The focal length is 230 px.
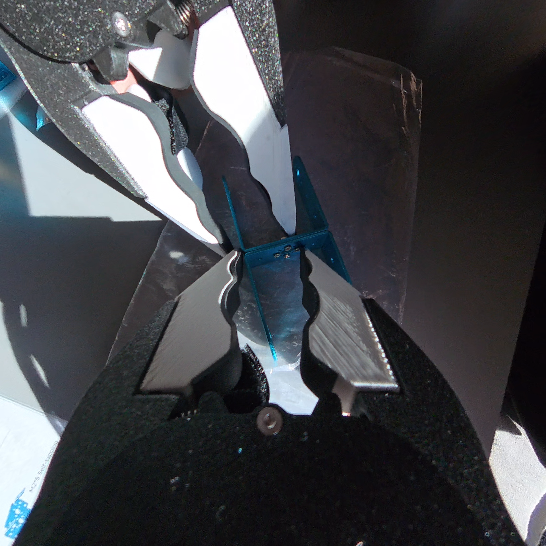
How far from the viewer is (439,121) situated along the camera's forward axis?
0.20 m

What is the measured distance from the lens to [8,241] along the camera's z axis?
17.0cm

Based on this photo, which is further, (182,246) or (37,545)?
(182,246)

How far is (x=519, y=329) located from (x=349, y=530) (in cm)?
20.5

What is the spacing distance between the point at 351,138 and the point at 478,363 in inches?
7.43

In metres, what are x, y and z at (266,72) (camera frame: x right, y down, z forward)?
(-0.003, -0.080, 0.091)

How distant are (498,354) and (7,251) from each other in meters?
0.35

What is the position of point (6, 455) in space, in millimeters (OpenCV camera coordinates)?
(-154, 105, 132)

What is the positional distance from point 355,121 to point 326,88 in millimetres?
44

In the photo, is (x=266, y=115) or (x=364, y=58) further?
(x=364, y=58)

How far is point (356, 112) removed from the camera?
19.9cm

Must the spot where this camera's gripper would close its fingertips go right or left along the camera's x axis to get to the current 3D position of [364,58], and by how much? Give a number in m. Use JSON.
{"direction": "right", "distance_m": 0.086}

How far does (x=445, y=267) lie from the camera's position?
163 millimetres

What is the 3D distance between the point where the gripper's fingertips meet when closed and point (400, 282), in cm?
9.2

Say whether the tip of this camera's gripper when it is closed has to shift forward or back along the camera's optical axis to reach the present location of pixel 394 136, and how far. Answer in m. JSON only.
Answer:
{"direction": "forward", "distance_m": 0.039}

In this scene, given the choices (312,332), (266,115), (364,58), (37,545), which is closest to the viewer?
(37,545)

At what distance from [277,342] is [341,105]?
0.680 ft

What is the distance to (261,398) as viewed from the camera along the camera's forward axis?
13.3 centimetres

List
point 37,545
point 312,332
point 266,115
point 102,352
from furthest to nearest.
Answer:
point 102,352 → point 266,115 → point 312,332 → point 37,545

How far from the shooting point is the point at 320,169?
7.26 inches

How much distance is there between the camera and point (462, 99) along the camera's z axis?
7.90 inches

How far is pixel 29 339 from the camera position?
15.1 cm

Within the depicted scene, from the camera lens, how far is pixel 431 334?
5.94 inches

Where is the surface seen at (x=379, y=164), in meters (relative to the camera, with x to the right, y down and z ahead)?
(0.086, -0.088, 0.185)

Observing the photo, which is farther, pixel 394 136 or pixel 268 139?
pixel 394 136

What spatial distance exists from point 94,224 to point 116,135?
0.10 metres

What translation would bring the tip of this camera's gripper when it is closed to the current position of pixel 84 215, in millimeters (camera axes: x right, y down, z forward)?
(-145, -29, 23)
